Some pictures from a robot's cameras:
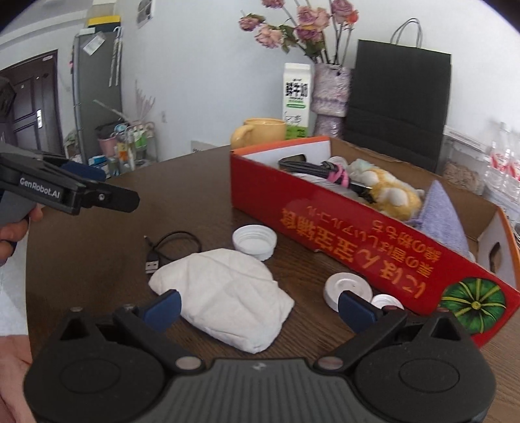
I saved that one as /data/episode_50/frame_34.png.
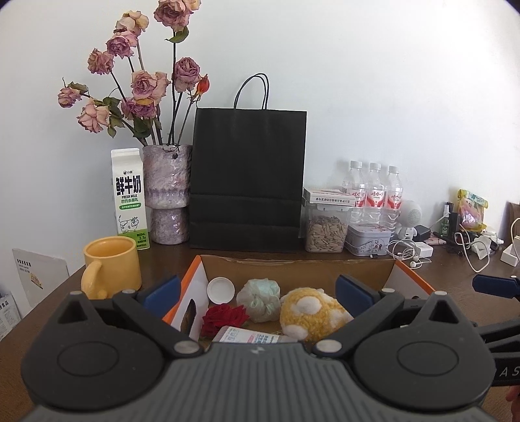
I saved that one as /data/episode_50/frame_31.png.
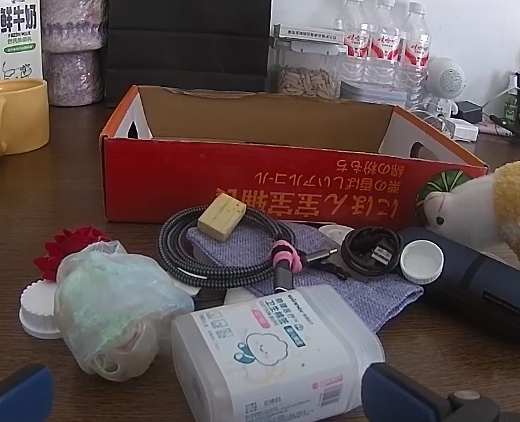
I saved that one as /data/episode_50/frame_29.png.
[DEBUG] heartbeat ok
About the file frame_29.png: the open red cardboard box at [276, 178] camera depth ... 15 inches
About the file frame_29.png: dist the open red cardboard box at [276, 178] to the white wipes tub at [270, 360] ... 8 inches
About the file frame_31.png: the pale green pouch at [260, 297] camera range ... 12 inches
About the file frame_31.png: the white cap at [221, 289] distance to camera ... 14 inches
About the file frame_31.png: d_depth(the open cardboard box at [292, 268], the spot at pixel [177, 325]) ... 5 inches
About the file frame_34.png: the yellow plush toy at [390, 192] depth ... 9 inches
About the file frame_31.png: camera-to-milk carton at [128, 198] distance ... 19 inches
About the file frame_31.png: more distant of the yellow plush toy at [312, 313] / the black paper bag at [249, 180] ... the black paper bag
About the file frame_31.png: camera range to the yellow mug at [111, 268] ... 12 inches
